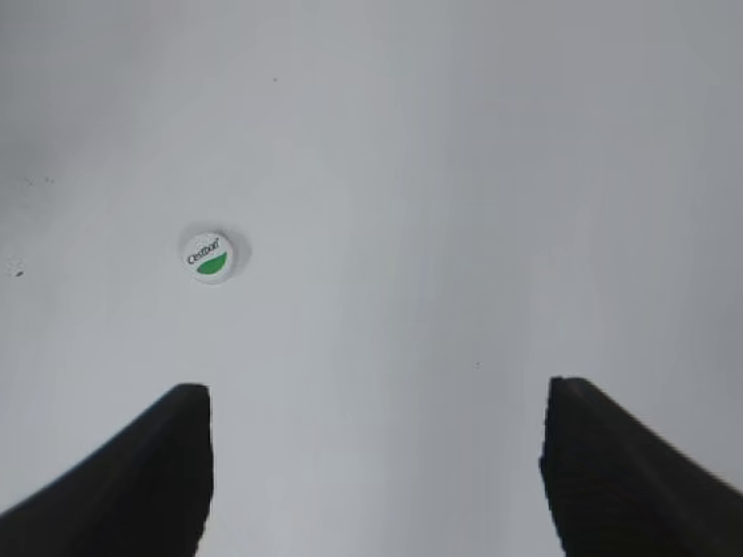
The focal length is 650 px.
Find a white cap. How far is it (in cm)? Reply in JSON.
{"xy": [208, 253], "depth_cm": 39.1}
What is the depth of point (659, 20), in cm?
44.1
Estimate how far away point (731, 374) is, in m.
0.415
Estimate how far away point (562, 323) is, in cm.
41.2
